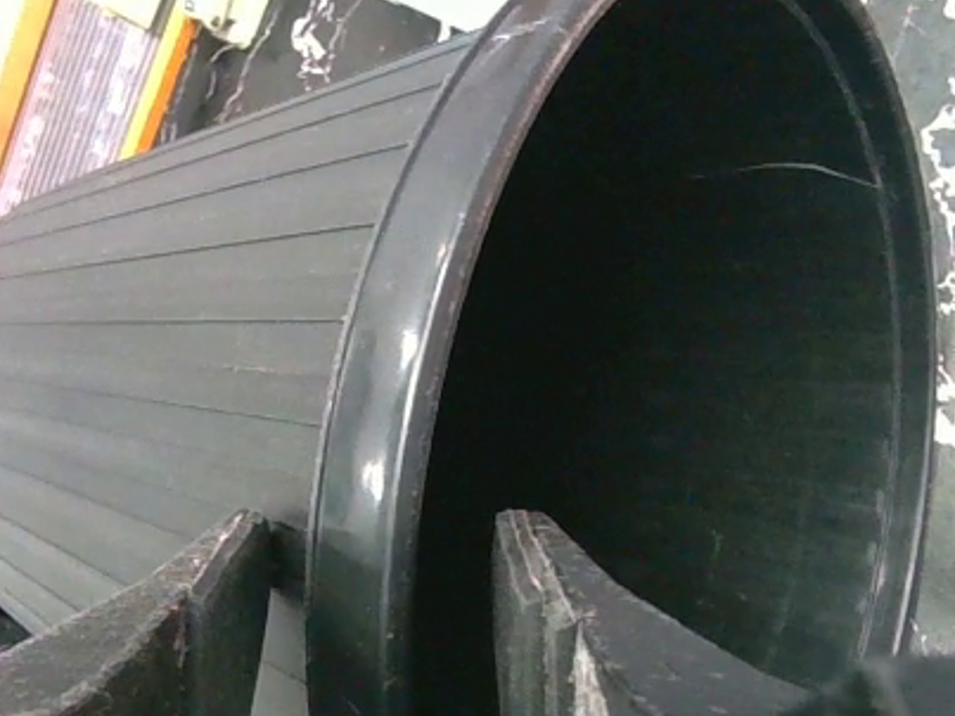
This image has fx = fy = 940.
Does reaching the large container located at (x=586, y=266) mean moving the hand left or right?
right
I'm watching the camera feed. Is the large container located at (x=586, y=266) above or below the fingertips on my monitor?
above
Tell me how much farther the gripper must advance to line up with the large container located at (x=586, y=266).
around 112 mm
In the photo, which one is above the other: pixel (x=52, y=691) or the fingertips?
the fingertips
